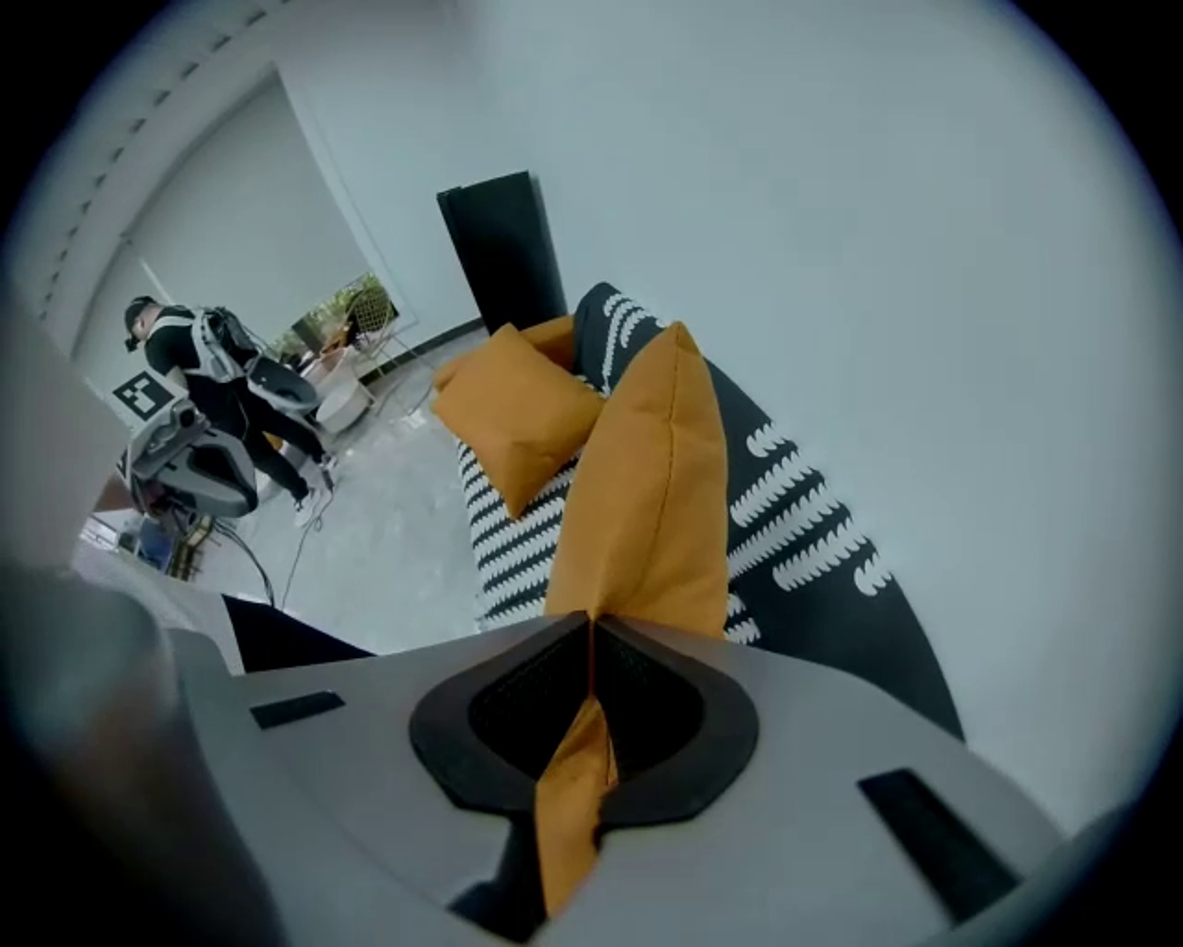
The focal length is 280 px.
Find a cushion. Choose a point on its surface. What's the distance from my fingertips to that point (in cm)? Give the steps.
Where the fingertips would meet: pixel (576, 608), depth ≈ 10.7 cm
Cushion: pixel (524, 415), depth ≈ 64.9 cm
Ahead = object depth - fingertip depth = 64.9 - 10.7 = 54.2 cm
Right of the fingertips ≈ -16.0 cm
Down from the fingertips ≈ -20.4 cm
Distance = sqrt(ahead^2 + right^2 + down^2) = sqrt(54.2^2 + (-16.0)^2 + (-20.4)^2) = 60.1 cm
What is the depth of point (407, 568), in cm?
110.7
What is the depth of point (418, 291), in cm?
161.8
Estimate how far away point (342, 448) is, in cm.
158.9
